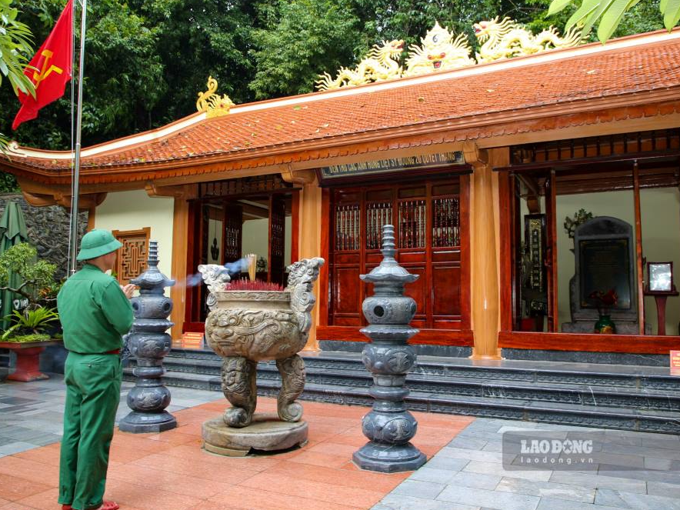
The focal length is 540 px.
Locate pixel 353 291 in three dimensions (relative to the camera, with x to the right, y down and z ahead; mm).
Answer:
(197, 546, 7970)

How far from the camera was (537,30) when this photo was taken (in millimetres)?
15929

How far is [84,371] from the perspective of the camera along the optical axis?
9.47 feet

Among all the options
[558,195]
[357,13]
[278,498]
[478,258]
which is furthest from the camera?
[357,13]

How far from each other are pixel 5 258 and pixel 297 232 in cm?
435

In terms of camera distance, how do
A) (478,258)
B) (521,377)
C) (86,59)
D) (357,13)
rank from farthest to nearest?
(357,13) → (86,59) → (478,258) → (521,377)

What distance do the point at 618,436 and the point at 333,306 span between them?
169 inches

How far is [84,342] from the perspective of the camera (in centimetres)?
294

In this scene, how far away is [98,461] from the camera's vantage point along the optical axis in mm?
2858

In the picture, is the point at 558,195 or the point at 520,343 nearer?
the point at 520,343

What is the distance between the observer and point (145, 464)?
12.5ft

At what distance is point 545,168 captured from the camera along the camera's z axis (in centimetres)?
711

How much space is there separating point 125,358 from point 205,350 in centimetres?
126

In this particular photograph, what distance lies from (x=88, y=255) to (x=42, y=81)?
18.5 ft

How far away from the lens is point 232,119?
10.4m

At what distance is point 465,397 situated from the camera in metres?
5.56

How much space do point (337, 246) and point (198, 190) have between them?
272 cm

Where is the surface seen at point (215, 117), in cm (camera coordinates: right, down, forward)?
(-245, -271, 1061)

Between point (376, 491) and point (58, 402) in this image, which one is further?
point (58, 402)

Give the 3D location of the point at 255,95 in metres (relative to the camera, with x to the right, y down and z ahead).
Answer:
(-3.08, -5.76, 19.49)

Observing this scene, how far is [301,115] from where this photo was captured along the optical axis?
9.30m

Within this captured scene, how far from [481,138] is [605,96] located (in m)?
1.56
